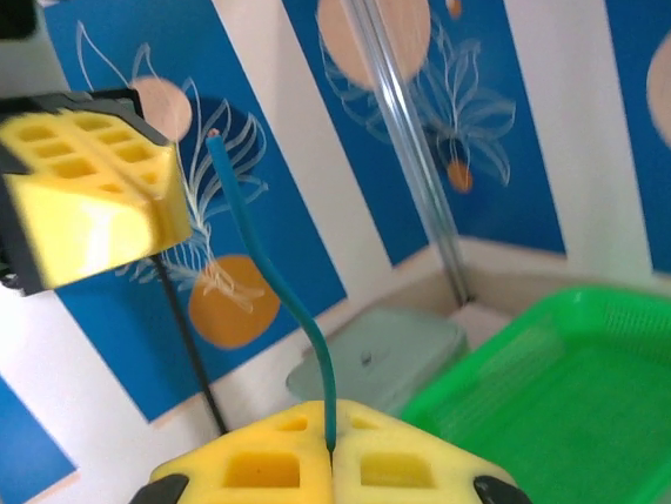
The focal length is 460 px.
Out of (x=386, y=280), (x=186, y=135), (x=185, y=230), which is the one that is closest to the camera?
(x=185, y=230)

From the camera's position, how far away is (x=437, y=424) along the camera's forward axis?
0.604 meters

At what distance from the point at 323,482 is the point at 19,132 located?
140mm

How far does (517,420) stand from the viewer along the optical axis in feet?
2.057

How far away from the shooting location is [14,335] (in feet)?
2.136

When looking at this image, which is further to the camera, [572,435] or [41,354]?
[41,354]

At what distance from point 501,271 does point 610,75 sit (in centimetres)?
42.1

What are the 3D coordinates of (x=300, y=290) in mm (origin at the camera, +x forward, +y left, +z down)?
(840, 64, 71)

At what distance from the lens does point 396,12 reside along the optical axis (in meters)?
0.753

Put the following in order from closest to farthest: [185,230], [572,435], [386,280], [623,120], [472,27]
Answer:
[185,230] → [623,120] → [572,435] → [472,27] → [386,280]

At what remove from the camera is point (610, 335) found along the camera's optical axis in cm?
65.7

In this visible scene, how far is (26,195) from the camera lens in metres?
0.120

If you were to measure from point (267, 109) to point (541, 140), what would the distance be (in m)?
0.423

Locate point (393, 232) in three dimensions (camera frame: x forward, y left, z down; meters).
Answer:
(0.907, -0.112, -0.039)

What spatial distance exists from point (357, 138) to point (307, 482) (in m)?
0.818

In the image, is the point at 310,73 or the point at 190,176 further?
the point at 310,73

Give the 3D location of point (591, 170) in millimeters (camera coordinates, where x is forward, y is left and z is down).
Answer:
(599, -329, -104)

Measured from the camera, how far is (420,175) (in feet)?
2.921

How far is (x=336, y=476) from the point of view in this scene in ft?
0.208

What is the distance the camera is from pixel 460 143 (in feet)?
2.578

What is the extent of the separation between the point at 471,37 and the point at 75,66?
0.558 m

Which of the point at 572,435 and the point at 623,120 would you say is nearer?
the point at 623,120

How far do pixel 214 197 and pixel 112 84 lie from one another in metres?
0.220
